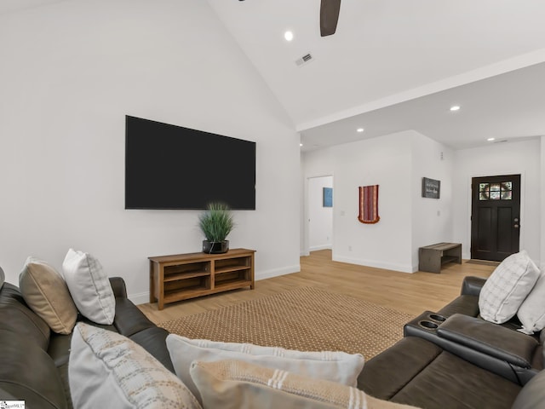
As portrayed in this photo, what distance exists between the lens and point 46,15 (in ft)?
9.16

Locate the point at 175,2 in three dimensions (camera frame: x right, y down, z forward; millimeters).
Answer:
(-1269, -2644, 3654)

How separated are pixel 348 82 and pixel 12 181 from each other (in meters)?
4.08

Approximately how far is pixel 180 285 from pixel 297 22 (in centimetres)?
375

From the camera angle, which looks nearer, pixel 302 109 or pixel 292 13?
pixel 292 13

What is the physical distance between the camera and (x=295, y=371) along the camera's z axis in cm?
59

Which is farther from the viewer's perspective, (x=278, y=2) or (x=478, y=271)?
(x=478, y=271)

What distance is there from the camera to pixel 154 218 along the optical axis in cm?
346

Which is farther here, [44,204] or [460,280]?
[460,280]

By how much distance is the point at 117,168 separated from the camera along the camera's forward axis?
3184mm

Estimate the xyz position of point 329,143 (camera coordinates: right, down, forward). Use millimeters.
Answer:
(1254, -1348, 6164)

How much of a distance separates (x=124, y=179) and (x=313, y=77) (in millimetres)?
2986

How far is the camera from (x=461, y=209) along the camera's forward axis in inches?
259

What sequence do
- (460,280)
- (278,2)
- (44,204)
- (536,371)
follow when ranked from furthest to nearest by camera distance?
(460,280) → (278,2) → (44,204) → (536,371)

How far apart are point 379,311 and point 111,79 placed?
13.1 feet

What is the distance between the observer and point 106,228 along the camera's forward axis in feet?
10.2

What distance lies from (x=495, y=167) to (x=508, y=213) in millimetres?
1032

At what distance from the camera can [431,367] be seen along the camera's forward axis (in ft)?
4.01

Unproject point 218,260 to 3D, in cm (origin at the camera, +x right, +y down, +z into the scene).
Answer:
(-76, 79, 393)

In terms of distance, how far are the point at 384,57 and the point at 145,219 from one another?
357cm

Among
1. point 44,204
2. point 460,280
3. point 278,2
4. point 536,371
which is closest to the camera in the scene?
point 536,371

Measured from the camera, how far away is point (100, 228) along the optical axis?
3.07m

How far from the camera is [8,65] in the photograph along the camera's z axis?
2609 millimetres
